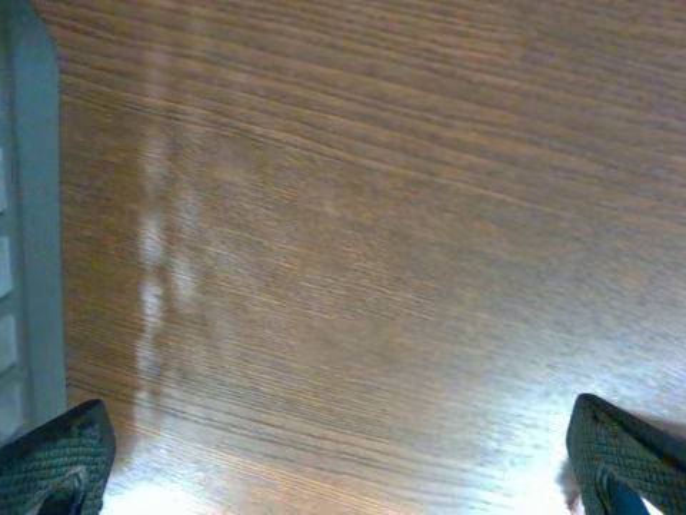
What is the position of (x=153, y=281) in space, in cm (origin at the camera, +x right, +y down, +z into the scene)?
(-9.7, 1.2, 23.7)

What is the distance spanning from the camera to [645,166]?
177 mm

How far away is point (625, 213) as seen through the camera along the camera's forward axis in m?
0.184

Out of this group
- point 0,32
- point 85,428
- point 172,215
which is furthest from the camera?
point 172,215

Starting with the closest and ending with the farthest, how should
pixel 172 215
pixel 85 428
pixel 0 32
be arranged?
1. pixel 85 428
2. pixel 0 32
3. pixel 172 215

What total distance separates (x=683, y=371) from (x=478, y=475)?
0.351ft

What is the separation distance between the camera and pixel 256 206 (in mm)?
213

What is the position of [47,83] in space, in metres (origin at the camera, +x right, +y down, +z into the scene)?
(-0.132, -0.078, 0.205)

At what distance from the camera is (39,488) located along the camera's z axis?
0.073 m

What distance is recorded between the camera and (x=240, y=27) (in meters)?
0.190

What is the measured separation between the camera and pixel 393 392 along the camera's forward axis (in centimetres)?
23.0

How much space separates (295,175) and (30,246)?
0.128 metres

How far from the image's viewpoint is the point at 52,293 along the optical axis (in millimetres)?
239

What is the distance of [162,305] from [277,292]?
6.5cm

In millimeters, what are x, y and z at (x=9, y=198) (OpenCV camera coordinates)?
(-137, -24, 190)

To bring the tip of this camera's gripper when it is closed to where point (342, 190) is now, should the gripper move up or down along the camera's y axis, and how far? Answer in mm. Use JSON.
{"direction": "up", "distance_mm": 63}

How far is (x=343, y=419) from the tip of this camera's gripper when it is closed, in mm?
154

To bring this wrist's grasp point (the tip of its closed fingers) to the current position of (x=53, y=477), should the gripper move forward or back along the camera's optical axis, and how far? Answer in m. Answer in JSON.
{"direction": "back", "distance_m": 0.019}

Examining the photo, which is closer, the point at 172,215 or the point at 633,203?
the point at 633,203

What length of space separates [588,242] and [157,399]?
23.4 cm

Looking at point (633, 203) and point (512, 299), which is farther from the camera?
point (512, 299)

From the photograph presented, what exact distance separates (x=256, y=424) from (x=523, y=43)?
221 millimetres

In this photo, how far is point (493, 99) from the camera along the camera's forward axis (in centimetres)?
18.0

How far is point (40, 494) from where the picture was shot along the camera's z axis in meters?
0.074

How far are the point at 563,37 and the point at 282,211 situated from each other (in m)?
0.131

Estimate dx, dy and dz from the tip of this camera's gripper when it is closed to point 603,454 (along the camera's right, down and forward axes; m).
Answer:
(0.048, 0.002, -0.012)

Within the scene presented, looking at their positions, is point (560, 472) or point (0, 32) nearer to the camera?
point (0, 32)
